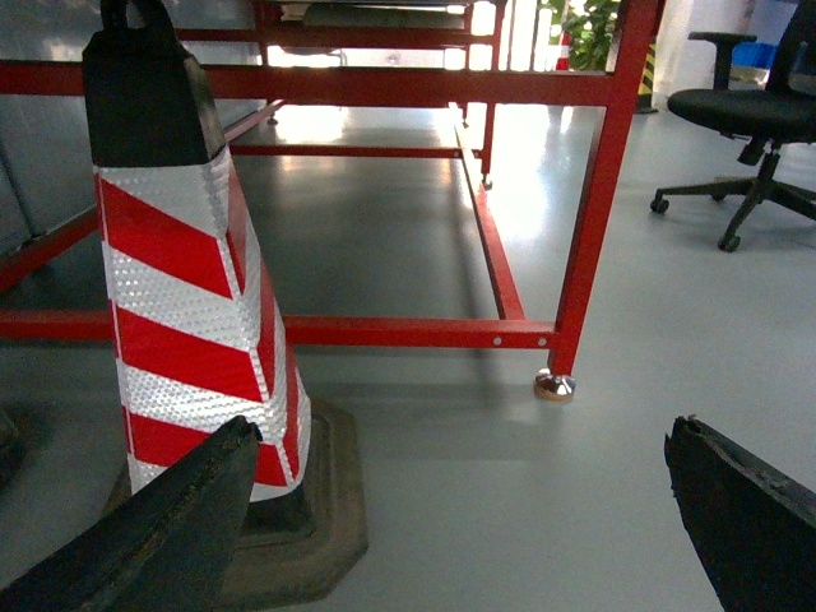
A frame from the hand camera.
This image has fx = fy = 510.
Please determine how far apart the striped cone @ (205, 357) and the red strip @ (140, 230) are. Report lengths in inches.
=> 6 inches
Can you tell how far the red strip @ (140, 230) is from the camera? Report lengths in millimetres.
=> 490 millimetres
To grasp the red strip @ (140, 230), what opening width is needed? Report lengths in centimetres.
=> 5 centimetres
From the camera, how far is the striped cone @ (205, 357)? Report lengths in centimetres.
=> 56 centimetres
